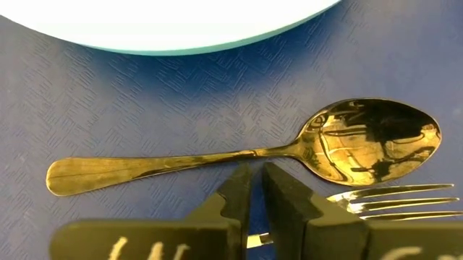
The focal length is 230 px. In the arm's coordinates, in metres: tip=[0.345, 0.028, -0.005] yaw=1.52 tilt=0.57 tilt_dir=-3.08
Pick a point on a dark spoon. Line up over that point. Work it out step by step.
Dark spoon: pixel (239, 155)
Spot straight below the gripper: (255, 170)
Error right in the picture ≈ -0.007 m
Error up in the picture ≈ 0.007 m
Picture right, in the arm's axes = (cos(yaw), sin(yaw)) = (cos(1.52), sin(1.52)) = (0.051, 0.999)
Picture up, in the arm's axes = (-sin(yaw), cos(yaw)) = (-0.999, 0.051)
Move = error right × picture right + error up × picture up = -0.007 × (0.051, 0.999) + 0.007 × (-0.999, 0.051) = (-0.007, -0.007) m
Target = tip + move = (0.345, 0.028) + (-0.007, -0.007) = (0.338, 0.021) m
Length of the move = √((-0.007)² + (-0.007)²) = 0.010 m
Lined up before moving (within 0.02 m)? 0.010 < 0.02, so yes
